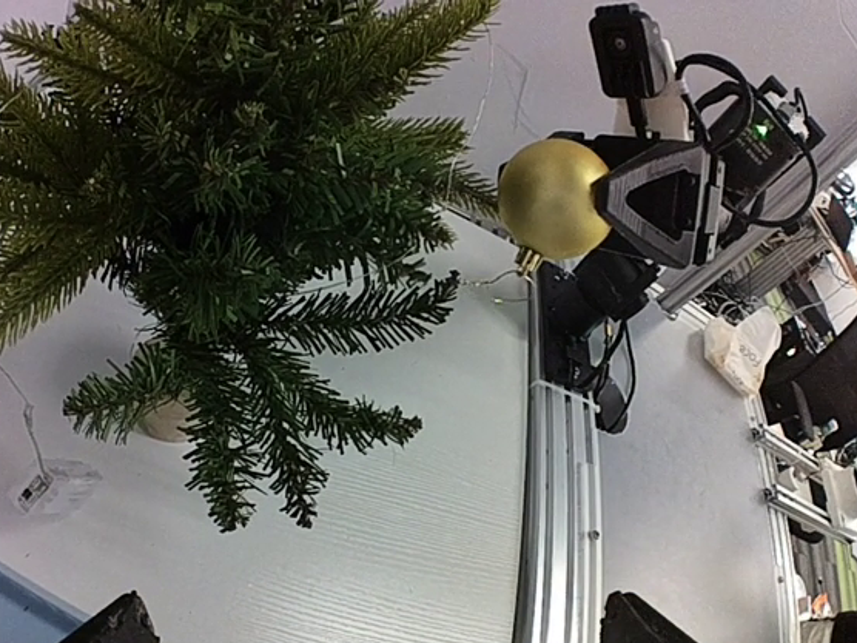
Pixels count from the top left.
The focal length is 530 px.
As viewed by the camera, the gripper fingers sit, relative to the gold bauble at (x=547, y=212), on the left.
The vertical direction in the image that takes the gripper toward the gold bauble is up.
